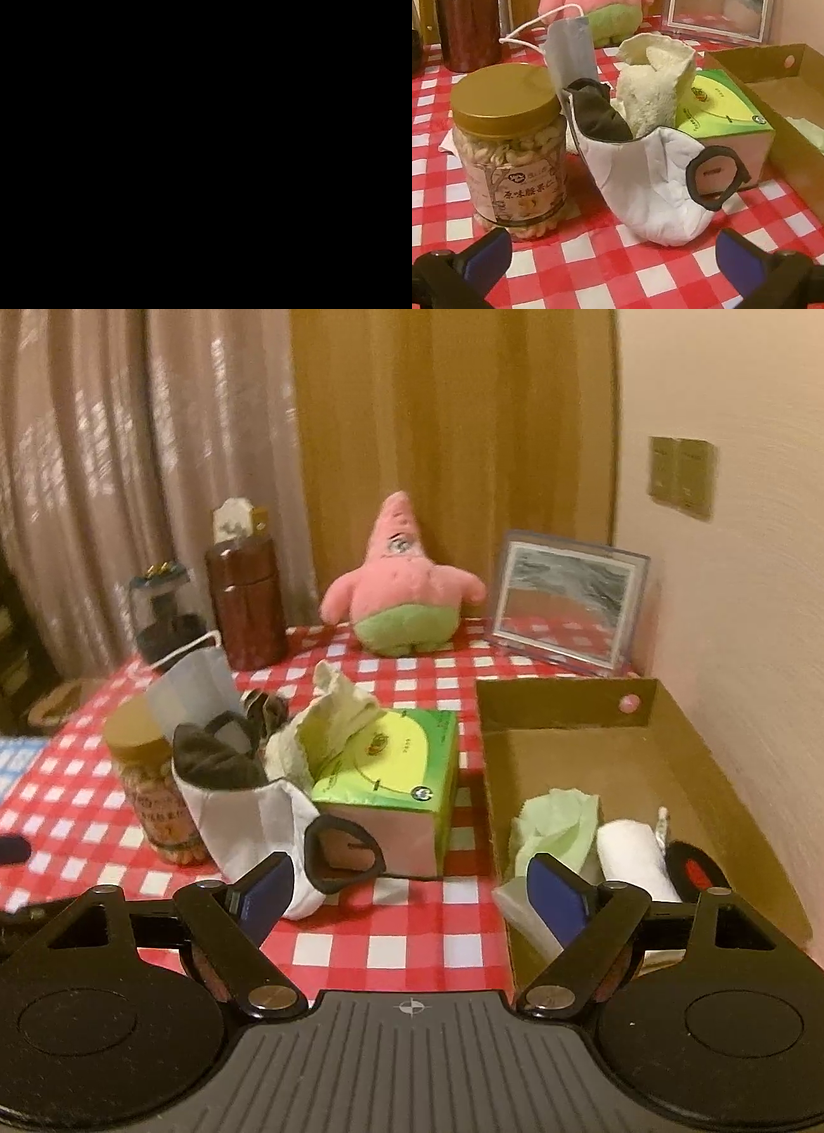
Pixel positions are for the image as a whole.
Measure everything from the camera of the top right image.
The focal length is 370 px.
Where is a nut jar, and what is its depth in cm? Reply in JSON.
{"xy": [510, 153], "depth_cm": 28.0}
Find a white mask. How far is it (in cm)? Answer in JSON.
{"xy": [664, 187], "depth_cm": 33.1}
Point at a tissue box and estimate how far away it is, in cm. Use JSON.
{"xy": [729, 117], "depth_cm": 34.4}
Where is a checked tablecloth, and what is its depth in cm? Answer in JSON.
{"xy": [609, 291], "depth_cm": 29.5}
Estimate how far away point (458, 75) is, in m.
0.595
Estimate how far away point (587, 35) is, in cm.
31.1
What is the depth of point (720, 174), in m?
0.360
